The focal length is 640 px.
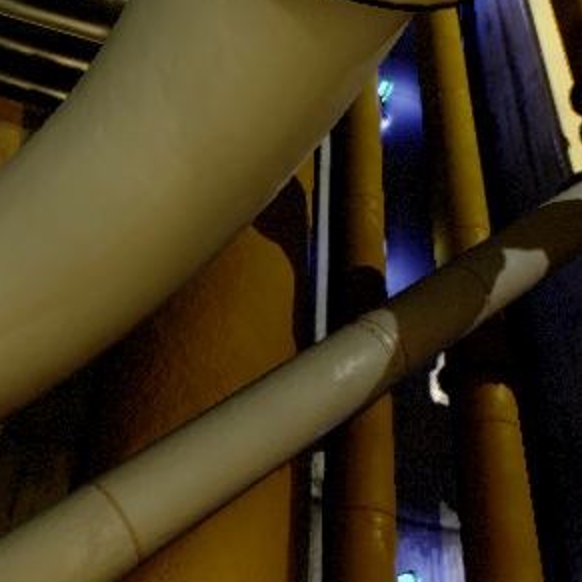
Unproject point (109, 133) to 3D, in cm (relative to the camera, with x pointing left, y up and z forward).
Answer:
(37, 31, 129)

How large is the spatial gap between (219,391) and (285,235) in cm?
76

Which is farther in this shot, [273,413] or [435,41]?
[435,41]

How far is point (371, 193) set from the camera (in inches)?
125

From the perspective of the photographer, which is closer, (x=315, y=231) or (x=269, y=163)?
(x=269, y=163)

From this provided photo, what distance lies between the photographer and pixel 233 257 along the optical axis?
222 cm

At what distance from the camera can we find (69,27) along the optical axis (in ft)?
5.42

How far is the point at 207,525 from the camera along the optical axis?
1.64 metres

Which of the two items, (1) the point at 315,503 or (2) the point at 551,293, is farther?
(2) the point at 551,293

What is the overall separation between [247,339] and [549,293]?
2092 millimetres

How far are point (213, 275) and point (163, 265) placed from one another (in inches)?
30.3

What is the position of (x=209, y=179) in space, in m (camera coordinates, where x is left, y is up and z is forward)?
(0.18, 0.22, 1.32)

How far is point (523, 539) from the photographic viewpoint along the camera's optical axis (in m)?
2.38

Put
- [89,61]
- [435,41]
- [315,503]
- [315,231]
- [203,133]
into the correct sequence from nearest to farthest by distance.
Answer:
1. [203,133]
2. [89,61]
3. [315,503]
4. [315,231]
5. [435,41]

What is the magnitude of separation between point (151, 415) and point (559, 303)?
2.40 m

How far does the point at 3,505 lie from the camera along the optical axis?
6.84ft

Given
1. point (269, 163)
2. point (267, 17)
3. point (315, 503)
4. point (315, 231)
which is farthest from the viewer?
point (315, 231)

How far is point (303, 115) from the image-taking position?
4.31 ft

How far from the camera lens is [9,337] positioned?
1260mm

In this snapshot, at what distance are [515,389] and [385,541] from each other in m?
1.07

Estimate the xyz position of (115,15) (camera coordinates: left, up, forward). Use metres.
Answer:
(0.45, 0.68, 1.63)

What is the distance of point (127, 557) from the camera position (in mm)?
1414

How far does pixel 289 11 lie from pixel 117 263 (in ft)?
1.85
